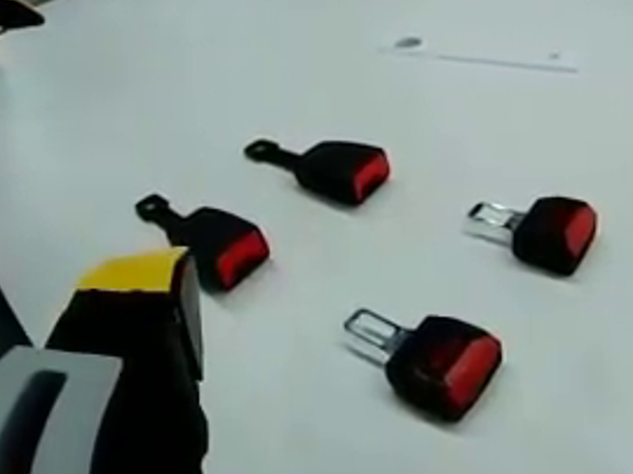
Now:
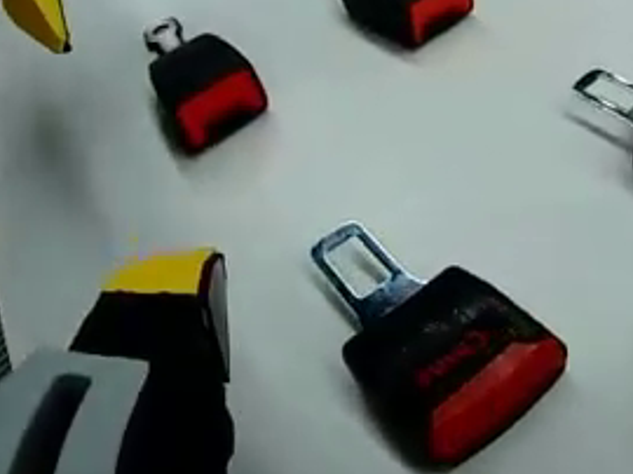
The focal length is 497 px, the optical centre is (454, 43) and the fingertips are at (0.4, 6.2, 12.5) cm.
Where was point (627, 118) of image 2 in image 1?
[504, 228]
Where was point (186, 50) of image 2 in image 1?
[193, 221]
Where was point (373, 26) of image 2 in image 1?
[323, 193]
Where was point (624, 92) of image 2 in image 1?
[501, 213]
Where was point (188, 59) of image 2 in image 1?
[200, 228]
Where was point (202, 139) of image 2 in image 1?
[231, 281]
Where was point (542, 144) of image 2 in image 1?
[454, 251]
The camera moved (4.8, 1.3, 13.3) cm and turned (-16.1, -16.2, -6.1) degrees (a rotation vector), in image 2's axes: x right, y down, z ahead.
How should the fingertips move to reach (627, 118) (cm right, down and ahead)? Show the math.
Same point in image 1: (504, 228)
Lens distortion: too large to triangulate
Depth ≈ 20.2 cm
Right of the camera ≈ 7.4 cm
Down from the camera ≈ 3.2 cm
From the fingertips = (right, down, depth) - fingertips = (7.4, 3.2, 20.2) - (0.4, 6.2, 12.5) = (7.0, -3.0, 7.7) cm
Would closing now pinch that exact spot? no
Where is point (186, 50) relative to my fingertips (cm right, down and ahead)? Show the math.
Same point in image 1: (193, 221)
Lens distortion: too large to triangulate
Depth ≈ 23.8 cm
Right of the camera ≈ -14.3 cm
Down from the camera ≈ 0.4 cm
From the fingertips = (right, down, depth) - fingertips = (-14.3, 0.4, 23.8) - (0.4, 6.2, 12.5) = (-14.7, -5.8, 11.3) cm
Would closing now pinch that exact spot? no
